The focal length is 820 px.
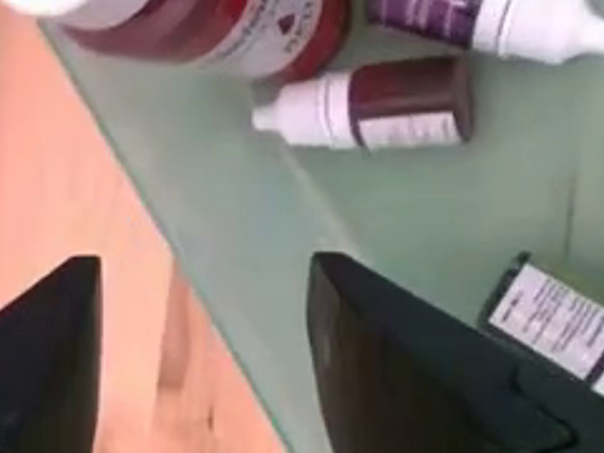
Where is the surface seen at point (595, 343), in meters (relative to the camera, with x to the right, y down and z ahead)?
(0.053, 0.021, 0.167)

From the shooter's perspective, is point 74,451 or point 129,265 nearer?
point 74,451

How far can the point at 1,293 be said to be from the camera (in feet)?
0.79

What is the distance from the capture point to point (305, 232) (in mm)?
202

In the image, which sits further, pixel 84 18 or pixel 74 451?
pixel 84 18

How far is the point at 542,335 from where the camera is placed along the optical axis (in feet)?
0.55

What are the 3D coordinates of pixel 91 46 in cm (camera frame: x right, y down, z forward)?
(-3.5, -3.0, 13.1)

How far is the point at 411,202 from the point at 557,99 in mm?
37

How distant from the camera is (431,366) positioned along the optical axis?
3.04 inches

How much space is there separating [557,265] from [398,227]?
0.03 metres

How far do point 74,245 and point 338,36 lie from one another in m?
0.10

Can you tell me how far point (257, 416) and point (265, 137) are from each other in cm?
7.1

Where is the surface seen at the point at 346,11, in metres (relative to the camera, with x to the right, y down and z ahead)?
(0.010, -0.050, 0.190)

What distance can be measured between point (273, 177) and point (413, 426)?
128mm

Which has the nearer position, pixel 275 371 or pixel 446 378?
pixel 446 378

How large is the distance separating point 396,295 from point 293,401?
0.06m

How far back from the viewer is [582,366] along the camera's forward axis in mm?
167

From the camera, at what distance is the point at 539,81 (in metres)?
0.18

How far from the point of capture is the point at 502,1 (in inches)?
6.62

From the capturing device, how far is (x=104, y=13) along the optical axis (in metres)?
0.12

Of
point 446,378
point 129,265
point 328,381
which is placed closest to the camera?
point 446,378

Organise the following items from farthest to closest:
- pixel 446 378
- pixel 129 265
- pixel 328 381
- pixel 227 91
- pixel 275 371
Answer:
pixel 129 265 > pixel 227 91 > pixel 275 371 > pixel 328 381 > pixel 446 378

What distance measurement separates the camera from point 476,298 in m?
0.19
